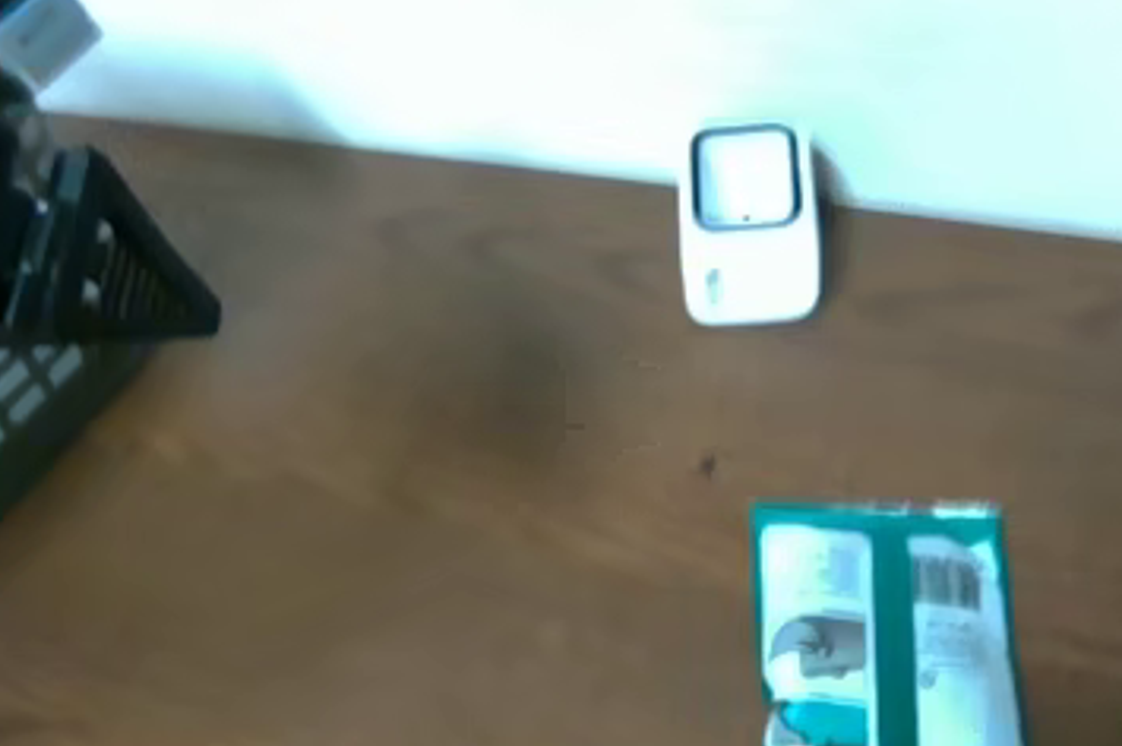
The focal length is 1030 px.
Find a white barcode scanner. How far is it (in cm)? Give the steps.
Pixel: (747, 172)
Edge pixels: (750, 124), (750, 324)
Size in the image = 324 − 124 = 200 px
Actual size ≈ 13.4 cm
Depth = focal length × actual size ÷ size in the image = 1030 × 13.4 ÷ 200 = 69.0 cm
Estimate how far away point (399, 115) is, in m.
0.866
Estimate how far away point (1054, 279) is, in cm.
69.4
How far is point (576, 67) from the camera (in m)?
0.763
